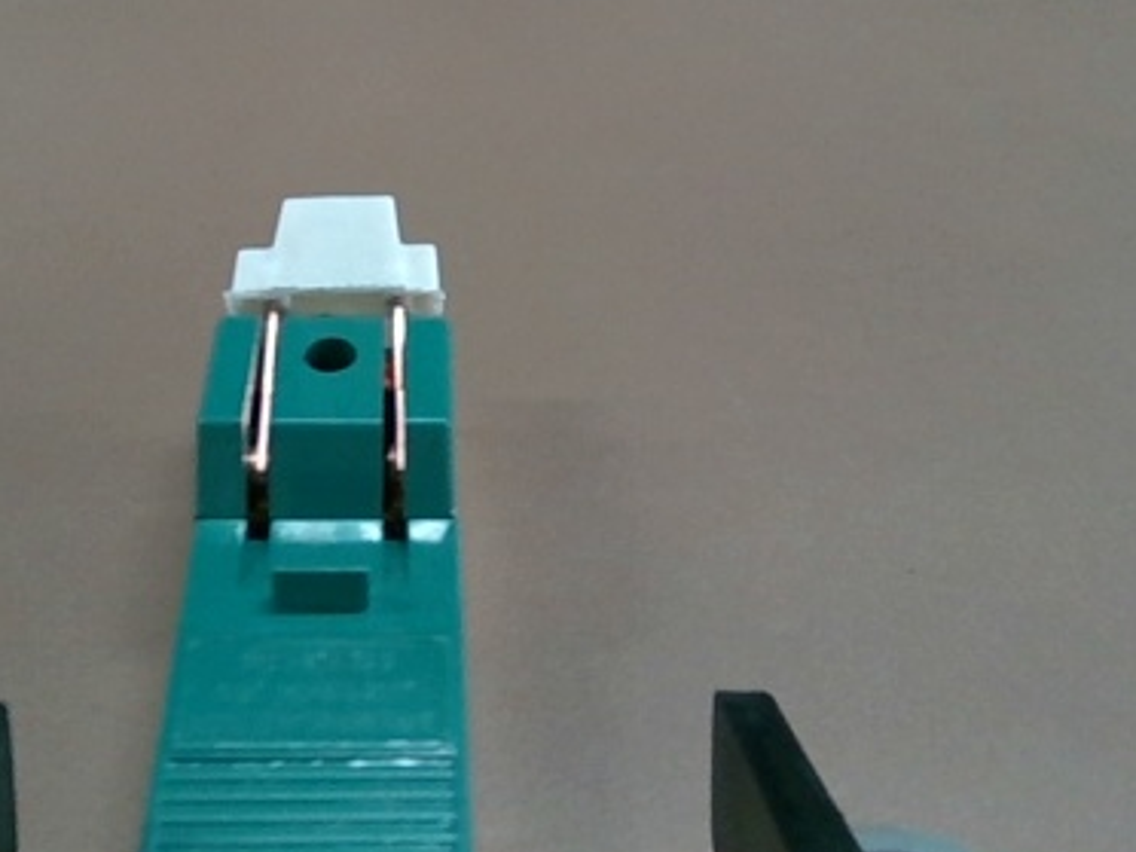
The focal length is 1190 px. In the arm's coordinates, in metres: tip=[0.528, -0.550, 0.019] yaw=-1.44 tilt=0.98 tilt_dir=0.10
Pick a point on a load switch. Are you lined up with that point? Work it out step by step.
Load switch: pixel (322, 734)
Going straight down, the gripper lands at: (369, 723)
Gap right in the picture ~ -0.006 m
Gap up in the picture ~ -0.001 m
Picture right, in the arm's axes = (cos(yaw), sin(yaw)) = (cos(-1.44), sin(-1.44)) = (0.130, -0.991)
Picture up, in the arm's axes = (-sin(yaw), cos(yaw)) = (0.991, 0.130)
Move = gap right * picture right + gap up * picture up = -0.006 * (0.130, -0.991) + (-0.001) * (0.991, 0.130) = (-0.002, 0.006) m
Goal = tip + move = (0.528, -0.550) + (-0.002, 0.006) = (0.526, -0.544) m
Length of the move = sqrt((-0.002)**2 + 0.006**2) = 0.006 m
Lined up (within 0.02 m)? 0.006 < 0.02, so yes
